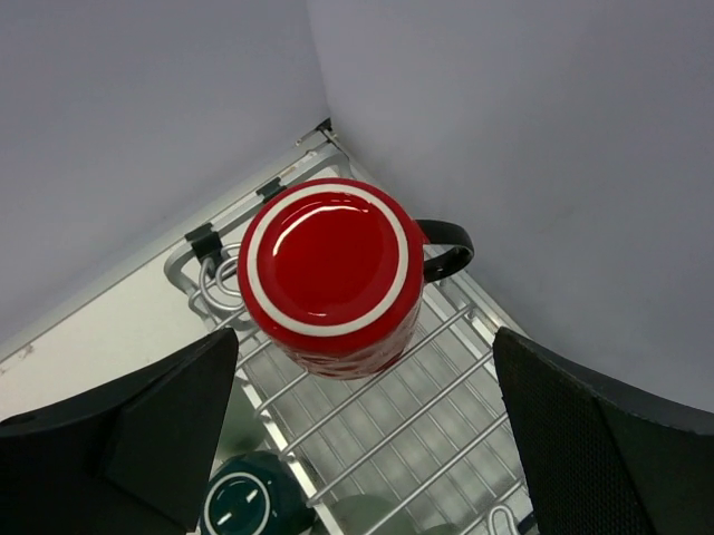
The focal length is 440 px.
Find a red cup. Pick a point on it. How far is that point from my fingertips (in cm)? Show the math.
Where the fingertips would meet: at (361, 327), depth ~ 14.9 cm
Red cup: at (333, 270), depth ~ 18.8 cm
Forward = object depth - fingertip depth = 18.8 - 14.9 = 3.9 cm
Right of the fingertips ~ -1.3 cm
Down from the fingertips ~ -2.0 cm
Distance = sqrt(forward**2 + right**2 + down**2) = sqrt(3.9**2 + (-1.3)**2 + (-2.0)**2) = 4.6 cm
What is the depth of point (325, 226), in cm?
19.5
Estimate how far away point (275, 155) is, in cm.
63.1
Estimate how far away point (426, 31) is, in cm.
35.1
